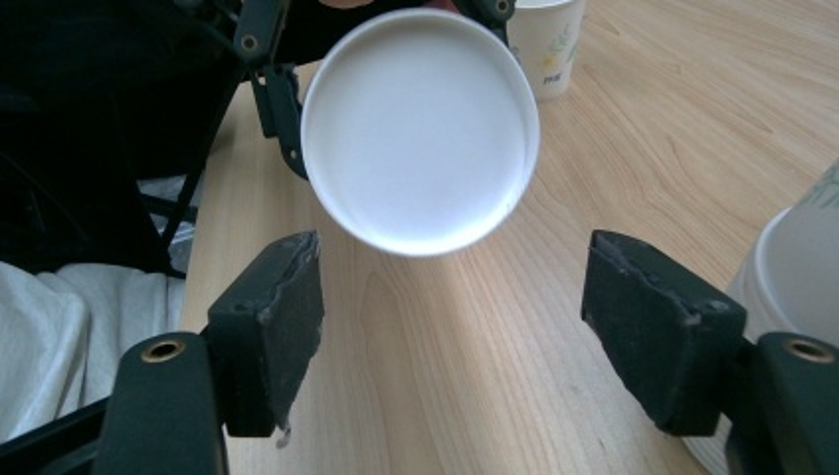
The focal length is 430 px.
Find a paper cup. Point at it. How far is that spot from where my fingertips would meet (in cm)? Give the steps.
Where the fingertips would meet: at (452, 262), depth ≈ 11.2 cm
Paper cup: at (420, 123), depth ≈ 10.5 cm
Forward = object depth - fingertip depth = 10.5 - 11.2 = -0.7 cm
Right of the fingertips ≈ -0.8 cm
Down from the fingertips ≈ -3.4 cm
Straight-line distance = sqrt(forward^2 + right^2 + down^2) = sqrt((-0.7)^2 + (-0.8)^2 + (-3.4)^2) = 3.6 cm
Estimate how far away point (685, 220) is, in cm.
25.2
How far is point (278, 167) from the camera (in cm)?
35.9
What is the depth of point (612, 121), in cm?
32.3
